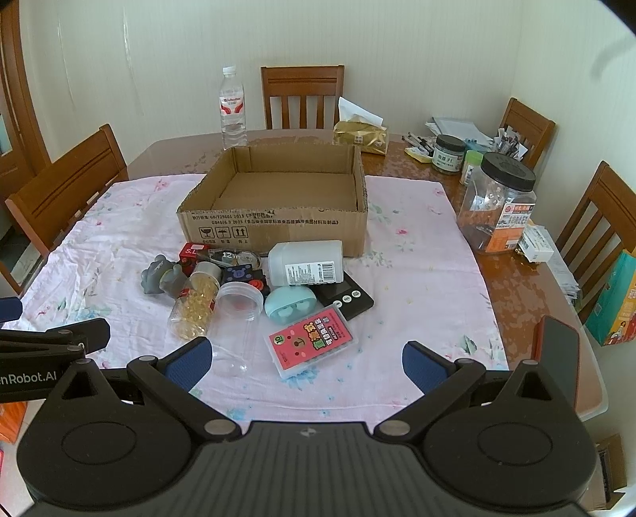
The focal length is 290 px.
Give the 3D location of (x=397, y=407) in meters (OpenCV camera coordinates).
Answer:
(0.087, 0.131, 0.259)

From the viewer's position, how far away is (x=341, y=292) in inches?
13.94

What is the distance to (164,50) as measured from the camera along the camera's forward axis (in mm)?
1054

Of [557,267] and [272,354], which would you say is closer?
[272,354]

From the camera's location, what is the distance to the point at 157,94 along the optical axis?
1231mm

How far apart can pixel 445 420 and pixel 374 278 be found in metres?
0.330

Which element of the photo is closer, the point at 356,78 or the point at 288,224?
the point at 288,224

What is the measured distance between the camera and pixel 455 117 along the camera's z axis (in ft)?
4.187

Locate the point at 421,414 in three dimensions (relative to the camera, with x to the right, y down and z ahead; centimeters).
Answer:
(2.6, 3.3, 6.0)

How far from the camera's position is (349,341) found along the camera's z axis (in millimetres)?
297

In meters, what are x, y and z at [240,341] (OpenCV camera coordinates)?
(-0.075, 0.076, 0.315)

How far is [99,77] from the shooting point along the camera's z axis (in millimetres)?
1087

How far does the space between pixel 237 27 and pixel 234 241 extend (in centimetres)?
129.4

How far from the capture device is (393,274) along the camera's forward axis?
15.09 inches

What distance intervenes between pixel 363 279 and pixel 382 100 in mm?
1271

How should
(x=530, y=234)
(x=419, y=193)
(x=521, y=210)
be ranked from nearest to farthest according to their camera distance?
(x=521, y=210) → (x=530, y=234) → (x=419, y=193)

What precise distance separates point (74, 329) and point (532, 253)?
1.785 feet

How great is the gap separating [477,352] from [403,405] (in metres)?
0.114

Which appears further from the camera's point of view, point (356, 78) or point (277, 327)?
point (356, 78)

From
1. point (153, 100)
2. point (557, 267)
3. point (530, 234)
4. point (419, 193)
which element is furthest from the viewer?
point (153, 100)

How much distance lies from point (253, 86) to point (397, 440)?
1.547 m

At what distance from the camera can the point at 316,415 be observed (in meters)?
0.257

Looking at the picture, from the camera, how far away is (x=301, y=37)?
1.054m
